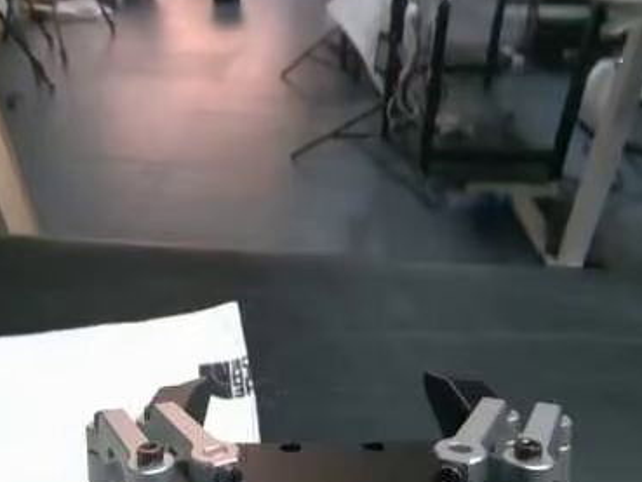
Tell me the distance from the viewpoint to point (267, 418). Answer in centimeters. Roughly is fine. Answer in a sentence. The depth of point (267, 418) is 28 cm.
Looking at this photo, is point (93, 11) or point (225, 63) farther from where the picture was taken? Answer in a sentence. Given point (93, 11) and point (225, 63), the farther one from the lens is point (93, 11).
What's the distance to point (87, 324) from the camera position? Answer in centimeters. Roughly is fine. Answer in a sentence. In camera coordinates, point (87, 324) has a depth of 32 cm.
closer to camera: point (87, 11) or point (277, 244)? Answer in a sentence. Between point (87, 11) and point (277, 244), the one closer to the camera is point (277, 244).
